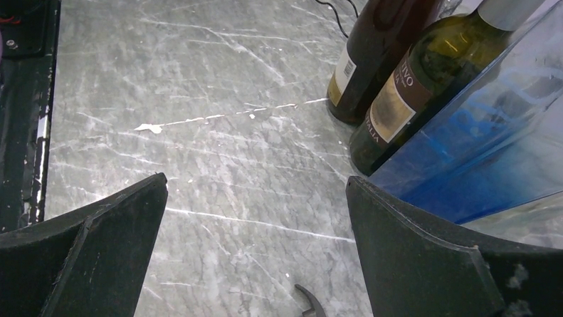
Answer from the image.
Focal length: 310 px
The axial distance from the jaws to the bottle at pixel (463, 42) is one hundred twenty-two millimetres.
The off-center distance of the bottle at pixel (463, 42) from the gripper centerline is one hundred fifty millimetres right.
